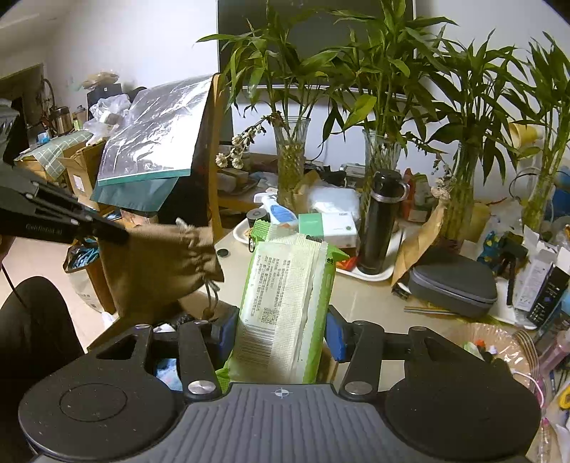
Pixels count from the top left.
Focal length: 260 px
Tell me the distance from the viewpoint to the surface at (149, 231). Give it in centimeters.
23.9 cm
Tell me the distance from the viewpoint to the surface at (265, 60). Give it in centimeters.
56.0 cm
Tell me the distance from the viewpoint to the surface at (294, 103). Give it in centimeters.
62.8 cm
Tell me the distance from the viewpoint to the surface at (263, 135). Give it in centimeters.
134.3 cm
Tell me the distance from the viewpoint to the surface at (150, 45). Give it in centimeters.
120.7 cm
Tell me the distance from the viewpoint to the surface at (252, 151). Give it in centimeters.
141.1 cm
